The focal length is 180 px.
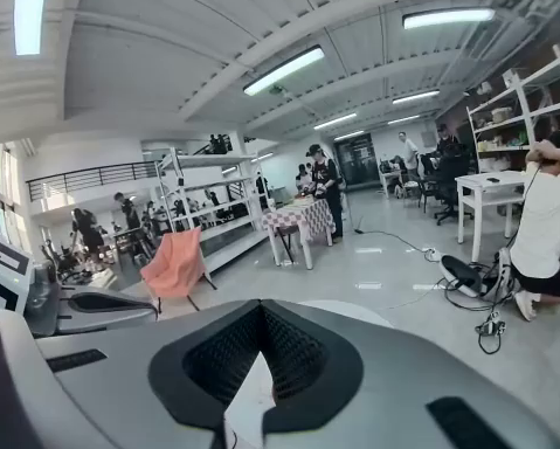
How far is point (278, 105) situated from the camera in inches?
131.98

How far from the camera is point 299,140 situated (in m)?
4.841

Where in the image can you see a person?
(543,223)

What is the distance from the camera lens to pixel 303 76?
2.430 m

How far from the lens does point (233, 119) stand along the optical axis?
134.37 inches

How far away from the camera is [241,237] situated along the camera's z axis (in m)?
3.734

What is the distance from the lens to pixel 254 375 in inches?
14.46

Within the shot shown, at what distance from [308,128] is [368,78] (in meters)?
2.343

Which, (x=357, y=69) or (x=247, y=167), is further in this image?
(x=247, y=167)

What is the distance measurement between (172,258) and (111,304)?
2163 mm

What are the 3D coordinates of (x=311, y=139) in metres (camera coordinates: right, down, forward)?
(0.947, -2.443, 4.737)

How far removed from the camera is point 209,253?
10.336ft

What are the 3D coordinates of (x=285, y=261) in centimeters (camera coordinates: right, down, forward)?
(8.8, 53.9, 254.6)

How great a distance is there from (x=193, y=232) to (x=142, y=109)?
2.119m

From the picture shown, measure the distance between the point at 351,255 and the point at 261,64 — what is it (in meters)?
2.906

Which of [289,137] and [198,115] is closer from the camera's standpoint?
[198,115]

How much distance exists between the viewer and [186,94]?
2006mm
